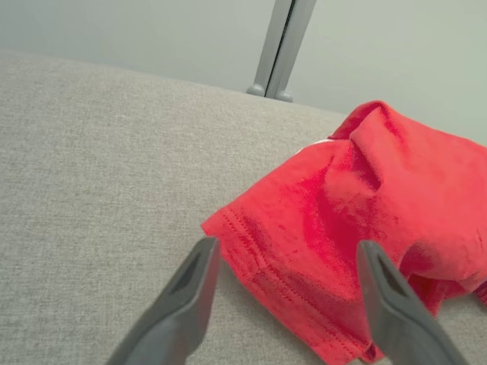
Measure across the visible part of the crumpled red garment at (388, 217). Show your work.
Physical size: about 12.6 cm
Edges: (328, 135), (449, 298)
Size in pixels = sqrt((449 - 328)^2 + (298 - 135)^2) = 203 px
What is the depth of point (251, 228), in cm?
17.7
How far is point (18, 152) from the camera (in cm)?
21.1
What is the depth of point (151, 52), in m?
0.641
